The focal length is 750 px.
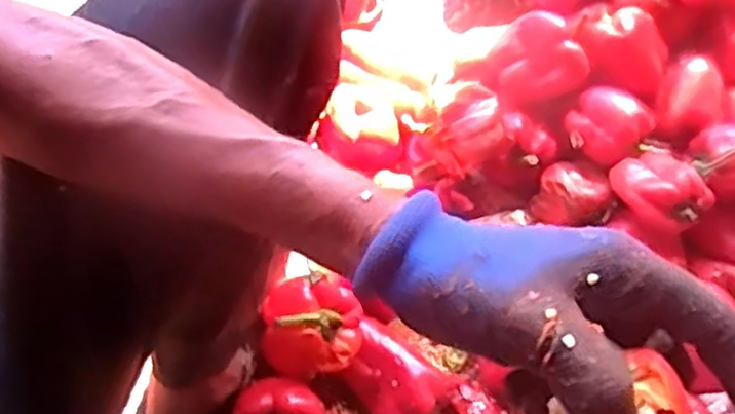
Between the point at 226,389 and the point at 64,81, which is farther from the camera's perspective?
the point at 226,389

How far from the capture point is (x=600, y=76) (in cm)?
81.8

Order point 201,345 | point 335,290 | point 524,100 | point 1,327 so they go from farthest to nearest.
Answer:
point 524,100 > point 335,290 > point 201,345 > point 1,327

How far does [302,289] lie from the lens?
70.2cm

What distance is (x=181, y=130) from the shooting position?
344mm

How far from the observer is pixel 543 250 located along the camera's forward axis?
320mm

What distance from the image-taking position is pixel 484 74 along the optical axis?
2.795ft

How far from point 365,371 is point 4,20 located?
49.5 centimetres

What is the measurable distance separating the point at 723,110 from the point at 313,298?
0.486 meters

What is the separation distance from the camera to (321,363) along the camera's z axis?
0.714m

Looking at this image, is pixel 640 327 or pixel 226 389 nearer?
pixel 640 327

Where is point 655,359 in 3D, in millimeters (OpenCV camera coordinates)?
(115, 60, 316)

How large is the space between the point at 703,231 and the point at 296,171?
57.7cm

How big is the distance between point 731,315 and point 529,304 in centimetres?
8.4

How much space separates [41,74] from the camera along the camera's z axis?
33.6cm

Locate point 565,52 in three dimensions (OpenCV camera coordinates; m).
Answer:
(0.204, -0.160, 0.783)

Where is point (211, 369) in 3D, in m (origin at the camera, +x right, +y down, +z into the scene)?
(-0.138, 0.142, 0.668)

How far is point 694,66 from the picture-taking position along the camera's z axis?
0.798m

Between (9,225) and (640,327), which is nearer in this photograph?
(640,327)

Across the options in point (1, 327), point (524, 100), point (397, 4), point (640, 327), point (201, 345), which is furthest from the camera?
point (397, 4)

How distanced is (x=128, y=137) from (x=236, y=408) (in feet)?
1.314

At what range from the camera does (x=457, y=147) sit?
0.769m

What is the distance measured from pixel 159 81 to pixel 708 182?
58.5 centimetres
